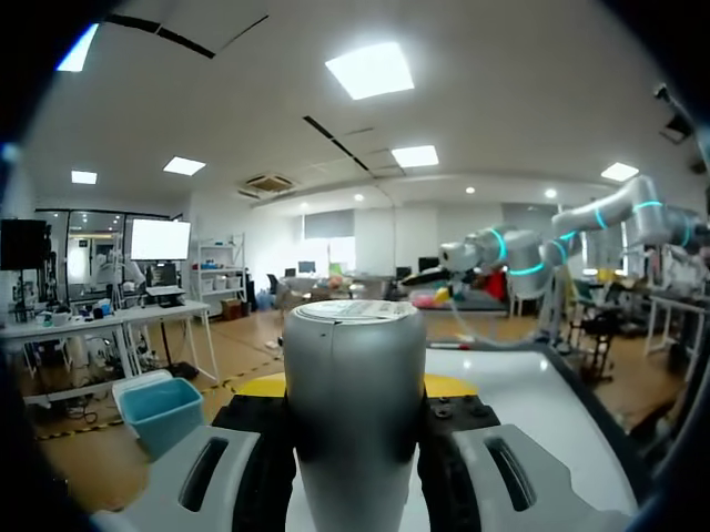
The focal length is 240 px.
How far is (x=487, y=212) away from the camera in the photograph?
4222mm

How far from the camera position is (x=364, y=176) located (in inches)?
157.99

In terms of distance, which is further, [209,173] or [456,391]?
[209,173]

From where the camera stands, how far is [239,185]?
12.434ft

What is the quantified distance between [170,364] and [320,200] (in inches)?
164.41

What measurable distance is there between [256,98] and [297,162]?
1.611 meters

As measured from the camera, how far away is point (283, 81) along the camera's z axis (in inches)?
57.01

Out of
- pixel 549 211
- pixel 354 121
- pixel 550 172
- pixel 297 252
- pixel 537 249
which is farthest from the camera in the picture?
pixel 297 252

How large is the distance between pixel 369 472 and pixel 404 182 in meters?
4.335

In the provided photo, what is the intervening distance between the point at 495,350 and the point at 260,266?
5206 millimetres

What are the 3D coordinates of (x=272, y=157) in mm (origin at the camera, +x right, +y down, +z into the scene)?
(-1283, -1696, 2945)

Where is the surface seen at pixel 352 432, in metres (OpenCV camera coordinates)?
(-0.003, 0.054, 0.066)

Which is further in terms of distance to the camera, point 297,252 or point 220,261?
point 297,252

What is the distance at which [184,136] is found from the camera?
1.861 metres

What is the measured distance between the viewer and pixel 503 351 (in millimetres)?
650

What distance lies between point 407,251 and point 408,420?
483.2cm

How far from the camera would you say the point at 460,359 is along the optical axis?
2.093ft

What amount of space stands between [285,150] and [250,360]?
2.722 m

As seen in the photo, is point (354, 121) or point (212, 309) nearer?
point (354, 121)

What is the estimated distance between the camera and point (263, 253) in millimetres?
5139

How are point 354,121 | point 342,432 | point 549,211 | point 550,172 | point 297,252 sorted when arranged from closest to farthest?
point 342,432
point 354,121
point 550,172
point 549,211
point 297,252

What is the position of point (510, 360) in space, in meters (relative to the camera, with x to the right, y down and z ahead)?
(0.456, 0.263, 0.574)

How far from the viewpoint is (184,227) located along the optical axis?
168.4cm
